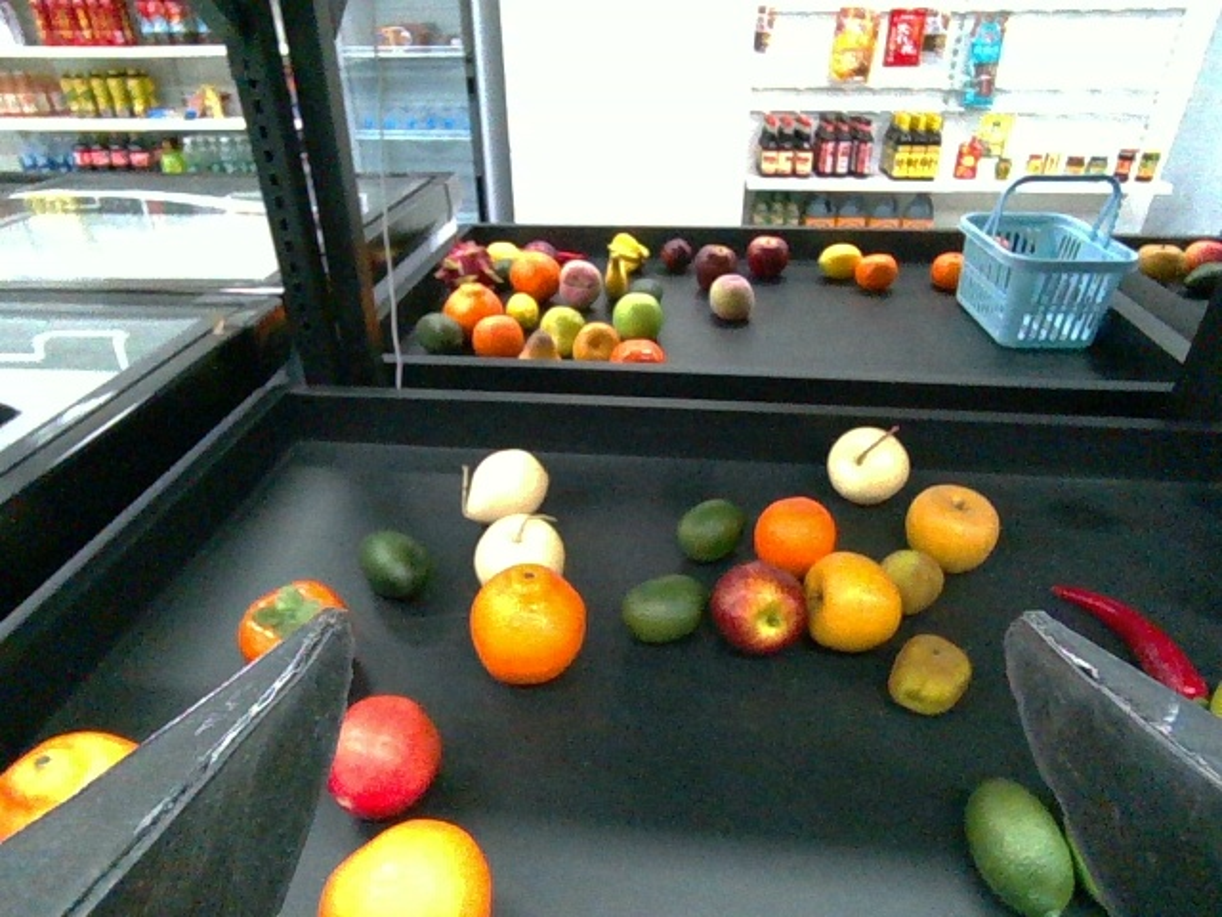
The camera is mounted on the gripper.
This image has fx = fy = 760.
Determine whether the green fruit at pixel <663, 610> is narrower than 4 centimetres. No
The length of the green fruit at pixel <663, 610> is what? Lengthwise, the green fruit at pixel <663, 610> comes in at around 7.9 centimetres.
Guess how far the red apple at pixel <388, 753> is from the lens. The camera is separated from the red apple at pixel <388, 753> by 50.1 centimetres.
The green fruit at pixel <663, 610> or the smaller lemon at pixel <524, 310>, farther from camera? Of the green fruit at pixel <663, 610> and the smaller lemon at pixel <524, 310>, the camera is farther from the smaller lemon.
